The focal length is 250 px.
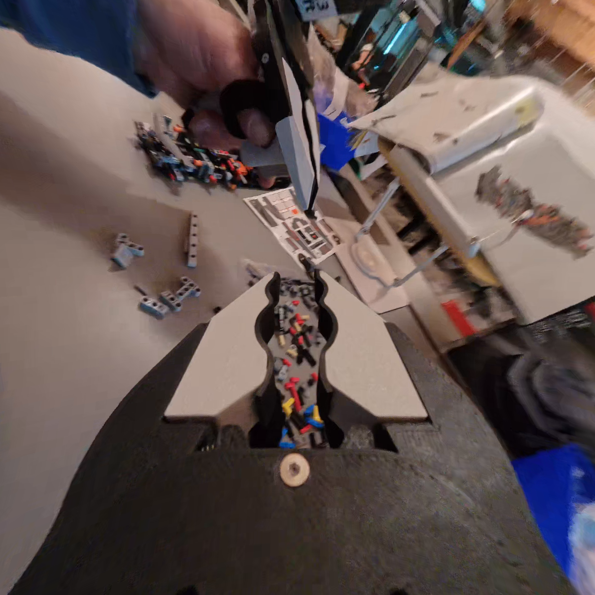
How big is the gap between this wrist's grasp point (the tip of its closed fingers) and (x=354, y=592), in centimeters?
13.0

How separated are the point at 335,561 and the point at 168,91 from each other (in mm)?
315

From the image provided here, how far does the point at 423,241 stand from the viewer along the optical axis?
2005mm

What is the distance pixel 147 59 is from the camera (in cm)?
19.9

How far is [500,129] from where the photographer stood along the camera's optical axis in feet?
1.200

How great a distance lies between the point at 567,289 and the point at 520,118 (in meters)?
0.257

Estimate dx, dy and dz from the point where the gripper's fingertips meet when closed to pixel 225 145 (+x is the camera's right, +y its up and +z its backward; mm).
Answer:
(-70, 130, -86)

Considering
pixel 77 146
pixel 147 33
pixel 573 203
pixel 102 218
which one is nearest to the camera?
pixel 147 33

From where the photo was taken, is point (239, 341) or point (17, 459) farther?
point (17, 459)

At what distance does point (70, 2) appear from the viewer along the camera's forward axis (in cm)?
16.8

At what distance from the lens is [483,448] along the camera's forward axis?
0.057 meters

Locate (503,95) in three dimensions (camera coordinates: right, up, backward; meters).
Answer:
(0.312, 0.305, -0.377)

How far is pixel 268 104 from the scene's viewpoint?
185 mm

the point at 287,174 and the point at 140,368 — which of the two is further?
the point at 287,174

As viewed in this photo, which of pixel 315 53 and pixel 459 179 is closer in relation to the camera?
pixel 459 179

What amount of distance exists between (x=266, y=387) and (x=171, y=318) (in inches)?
7.69

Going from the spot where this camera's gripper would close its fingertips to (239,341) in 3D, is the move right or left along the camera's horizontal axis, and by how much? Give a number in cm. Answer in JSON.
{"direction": "left", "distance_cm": 2.0}

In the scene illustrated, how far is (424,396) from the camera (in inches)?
2.68

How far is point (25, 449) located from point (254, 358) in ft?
0.568

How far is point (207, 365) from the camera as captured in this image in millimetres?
76

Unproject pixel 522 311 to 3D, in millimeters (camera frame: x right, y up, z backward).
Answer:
(290, -19, -322)

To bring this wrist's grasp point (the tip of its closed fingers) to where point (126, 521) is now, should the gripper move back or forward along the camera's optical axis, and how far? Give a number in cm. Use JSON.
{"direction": "back", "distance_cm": 11.0}

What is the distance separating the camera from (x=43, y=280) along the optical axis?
0.192 metres

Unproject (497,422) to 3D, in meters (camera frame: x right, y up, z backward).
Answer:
(0.372, -0.232, -0.464)

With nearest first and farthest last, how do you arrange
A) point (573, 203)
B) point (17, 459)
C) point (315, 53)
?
1. point (17, 459)
2. point (573, 203)
3. point (315, 53)

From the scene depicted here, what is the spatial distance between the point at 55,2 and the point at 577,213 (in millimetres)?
575

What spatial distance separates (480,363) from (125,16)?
64.3 centimetres
